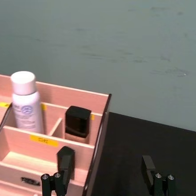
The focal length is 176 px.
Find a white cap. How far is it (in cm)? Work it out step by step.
Pixel: (23, 83)
Edges: (12, 83), (35, 83)
Apparent span = 35 - 12 = 23 px
Actual span ≈ 3.3 cm
Depth = focal length * actual span / apparent span = 176 * 3.3 / 23 = 25.3 cm
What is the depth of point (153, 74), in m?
0.461
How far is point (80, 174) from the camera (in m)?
0.306
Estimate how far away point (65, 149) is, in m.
0.244
